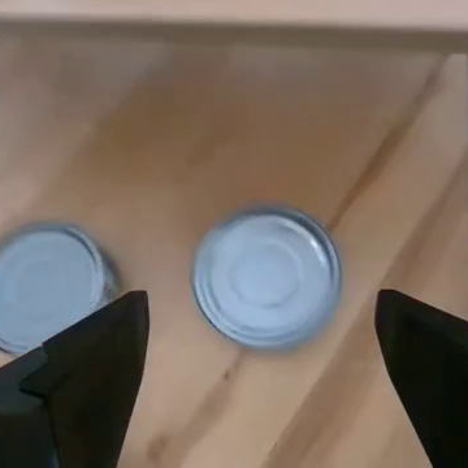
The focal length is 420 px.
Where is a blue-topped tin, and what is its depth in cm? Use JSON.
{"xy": [267, 276], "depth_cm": 25.1}
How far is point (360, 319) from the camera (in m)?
0.266
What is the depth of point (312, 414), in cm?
25.1
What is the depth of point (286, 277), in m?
0.249
